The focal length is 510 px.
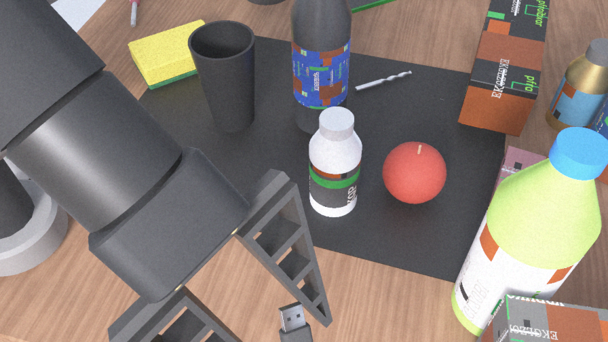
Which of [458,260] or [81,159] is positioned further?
[458,260]

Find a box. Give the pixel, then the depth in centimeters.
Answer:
(506,66), 55.2 centimeters

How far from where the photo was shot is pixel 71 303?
0.453 metres

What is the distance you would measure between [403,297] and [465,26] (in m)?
0.434

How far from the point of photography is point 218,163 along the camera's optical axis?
55.4 cm

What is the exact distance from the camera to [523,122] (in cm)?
55.5

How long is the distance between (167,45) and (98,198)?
48.4 cm

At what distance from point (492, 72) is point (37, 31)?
1.549 feet

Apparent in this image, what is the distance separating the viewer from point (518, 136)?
571 millimetres

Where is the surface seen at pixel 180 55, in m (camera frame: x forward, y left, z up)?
(0.629, 0.152, 0.143)

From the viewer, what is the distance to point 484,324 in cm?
40.8

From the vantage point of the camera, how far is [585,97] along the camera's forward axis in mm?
533

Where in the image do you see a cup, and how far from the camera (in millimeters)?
[226,73], 510 millimeters

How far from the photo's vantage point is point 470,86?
0.546m

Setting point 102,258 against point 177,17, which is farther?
point 177,17

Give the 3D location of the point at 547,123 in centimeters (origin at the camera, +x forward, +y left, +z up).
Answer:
(58.7, -28.2, 5.5)

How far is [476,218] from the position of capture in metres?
0.503

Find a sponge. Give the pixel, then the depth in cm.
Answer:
(165,55), 62.9 cm

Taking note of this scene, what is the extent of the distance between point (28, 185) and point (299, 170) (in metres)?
0.269

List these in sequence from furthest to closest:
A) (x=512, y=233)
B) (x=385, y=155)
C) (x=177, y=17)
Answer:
(x=177, y=17)
(x=385, y=155)
(x=512, y=233)

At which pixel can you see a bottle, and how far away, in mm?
[581, 89], 530 mm
